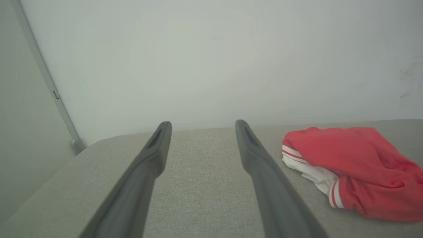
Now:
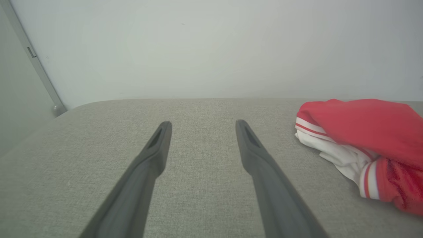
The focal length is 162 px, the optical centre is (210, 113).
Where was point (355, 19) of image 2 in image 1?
[330, 54]
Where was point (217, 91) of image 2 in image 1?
[218, 120]
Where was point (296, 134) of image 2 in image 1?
[282, 159]
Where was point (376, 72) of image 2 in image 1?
[358, 95]
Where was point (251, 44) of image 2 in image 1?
[244, 80]
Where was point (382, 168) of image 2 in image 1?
[343, 183]
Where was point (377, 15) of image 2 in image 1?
[350, 49]
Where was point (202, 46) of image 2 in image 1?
[203, 84]
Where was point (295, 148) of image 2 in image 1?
[283, 171]
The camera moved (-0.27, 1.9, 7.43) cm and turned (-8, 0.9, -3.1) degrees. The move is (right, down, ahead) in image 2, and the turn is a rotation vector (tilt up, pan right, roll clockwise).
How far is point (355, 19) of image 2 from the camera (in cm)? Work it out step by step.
Match in image 1: (330, 54)
Lens distortion: too large to triangulate
Depth by eye ≈ 46.1 cm
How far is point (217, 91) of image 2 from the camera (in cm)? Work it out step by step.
Match in image 1: (218, 120)
Lens distortion: small
Without the rotation = (218, 120) rotated by (8, -0.9, 3.1) degrees = (216, 98)
Shift in y = 98 - 91 = 7 px, too small to triangulate
Depth by eye ≈ 60.4 cm
